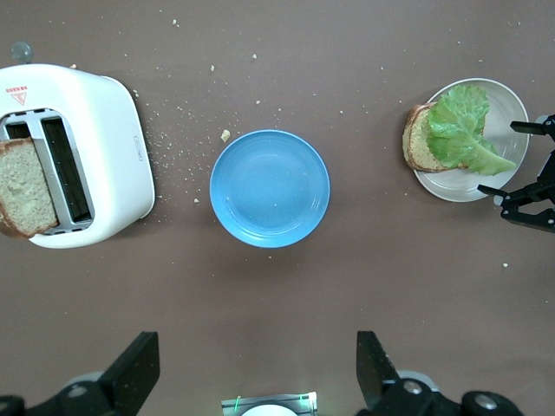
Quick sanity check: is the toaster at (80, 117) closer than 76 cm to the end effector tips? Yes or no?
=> Yes
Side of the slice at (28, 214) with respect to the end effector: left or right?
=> left
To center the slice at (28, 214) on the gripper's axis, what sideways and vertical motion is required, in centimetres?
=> 27.5 to the left and 4.0 up
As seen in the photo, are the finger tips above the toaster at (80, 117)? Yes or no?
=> No
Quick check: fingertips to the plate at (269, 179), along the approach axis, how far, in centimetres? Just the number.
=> 41.5
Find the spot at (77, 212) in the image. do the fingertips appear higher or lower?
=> Lower
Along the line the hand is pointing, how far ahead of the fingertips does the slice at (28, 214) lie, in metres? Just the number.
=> 0.216
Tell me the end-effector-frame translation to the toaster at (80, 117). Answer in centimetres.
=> 22.5 to the left, 15.2 up and 24.0 forward
